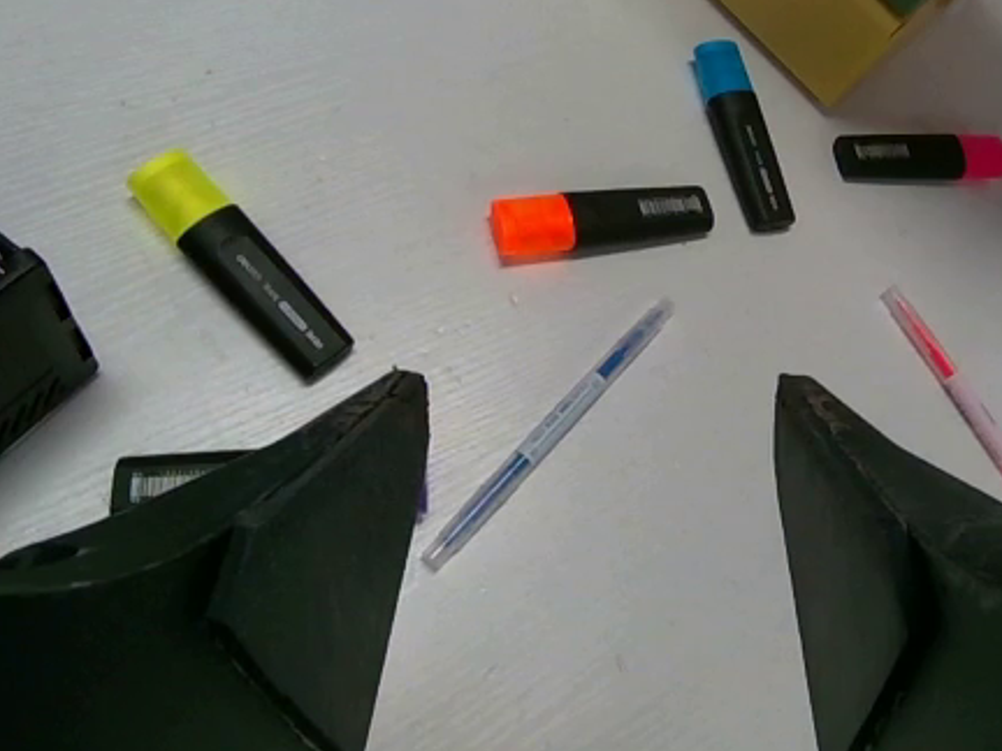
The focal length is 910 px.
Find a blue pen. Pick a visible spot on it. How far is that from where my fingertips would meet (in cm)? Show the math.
Where the fingertips would meet: pixel (596, 394), depth: about 14.9 cm
Blue pen: pixel (550, 429), depth: about 37.0 cm
Forward = object depth - fingertip depth = 37.0 - 14.9 = 22.1 cm
Right of the fingertips: about -2.7 cm
Down from the fingertips: about 3.9 cm
Distance = sqrt(forward^2 + right^2 + down^2) = sqrt(22.1^2 + (-2.7)^2 + 3.9^2) = 22.6 cm
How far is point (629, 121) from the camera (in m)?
0.454
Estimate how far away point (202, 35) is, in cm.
39.8
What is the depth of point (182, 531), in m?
0.081
